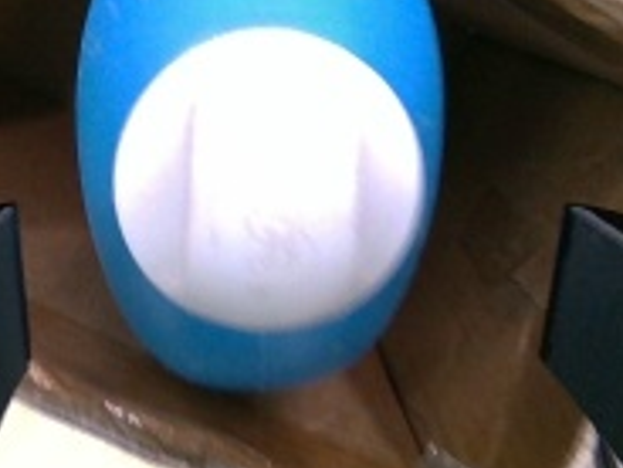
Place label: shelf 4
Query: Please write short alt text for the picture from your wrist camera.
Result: Close-up of a blue and white rounded object against a brown background, between two dark gripper fingers.
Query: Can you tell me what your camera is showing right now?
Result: A rounded blue object with a white cap-like circle sits between my two dark gripper fingers, with brown cardboard-like surfaces behind it.
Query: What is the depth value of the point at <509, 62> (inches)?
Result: 8.3 inches or so.
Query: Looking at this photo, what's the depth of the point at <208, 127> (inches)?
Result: Its depth is about 3.3 inches.
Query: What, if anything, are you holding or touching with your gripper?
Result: Nothing, as far as I can see
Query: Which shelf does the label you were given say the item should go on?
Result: The label says it should go on shelf 4.
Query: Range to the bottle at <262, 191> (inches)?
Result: The depth is 3.4 inches.
